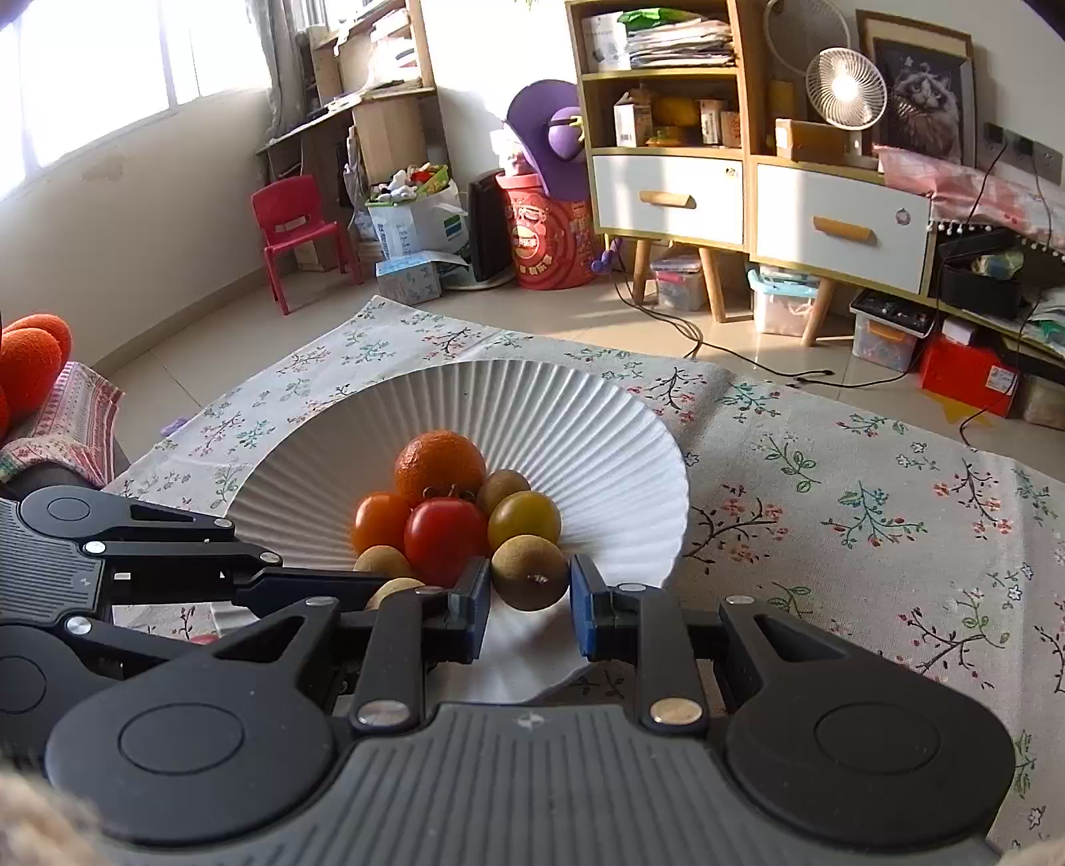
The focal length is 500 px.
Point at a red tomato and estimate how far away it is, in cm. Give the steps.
Location: (446, 539)
Edges: (411, 567), (477, 506)
Apparent size = √((477 - 411)² + (567 - 506)²) = 90 px
Physical size ≈ 2.8 cm
Depth = focal length · physical size / apparent size = 500 · 2.8 / 90 = 15.6 cm
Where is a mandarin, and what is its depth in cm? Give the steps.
Location: (439, 463)
Edges: (394, 473), (484, 459)
Apparent size = √((484 - 394)² + (473 - 459)²) = 91 px
Physical size ≈ 3.2 cm
Depth = focal length · physical size / apparent size = 500 · 3.2 / 91 = 17.6 cm
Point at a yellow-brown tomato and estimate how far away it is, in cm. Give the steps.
Location: (524, 519)
Edges: (488, 523), (560, 515)
Apparent size = √((560 - 488)² + (523 - 515)²) = 72 px
Physical size ≈ 2.2 cm
Depth = focal length · physical size / apparent size = 500 · 2.2 / 72 = 15.3 cm
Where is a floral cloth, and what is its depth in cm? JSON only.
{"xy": [864, 506], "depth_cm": 15.7}
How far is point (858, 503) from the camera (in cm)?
15.9
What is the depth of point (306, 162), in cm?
133.9
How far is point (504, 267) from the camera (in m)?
1.092
